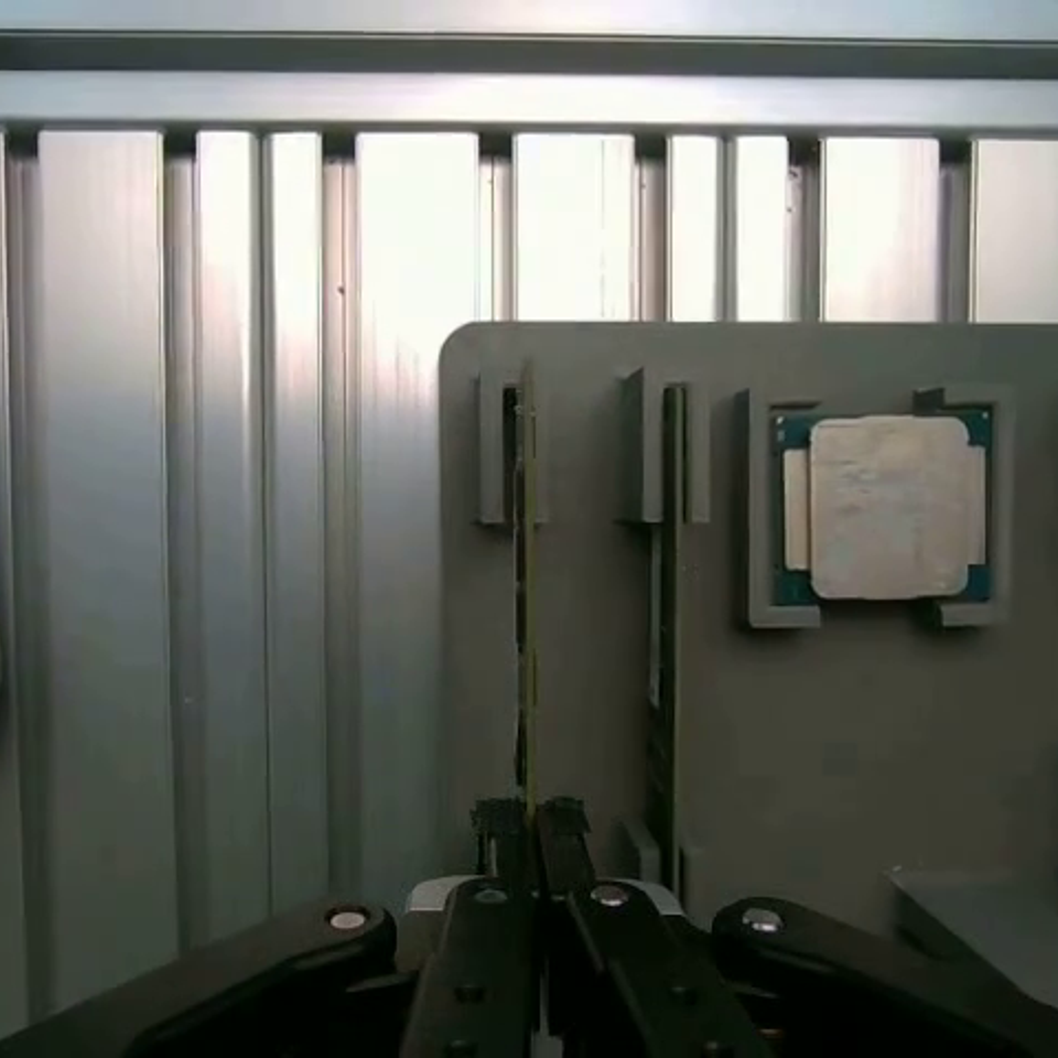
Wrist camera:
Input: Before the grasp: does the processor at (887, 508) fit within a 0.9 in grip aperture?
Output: No
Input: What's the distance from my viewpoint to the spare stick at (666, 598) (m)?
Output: 0.198
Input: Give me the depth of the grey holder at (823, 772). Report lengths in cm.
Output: 22.1
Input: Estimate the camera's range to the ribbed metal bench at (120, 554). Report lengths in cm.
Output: 22.1
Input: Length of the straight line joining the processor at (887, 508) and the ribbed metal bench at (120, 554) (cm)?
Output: 18.9
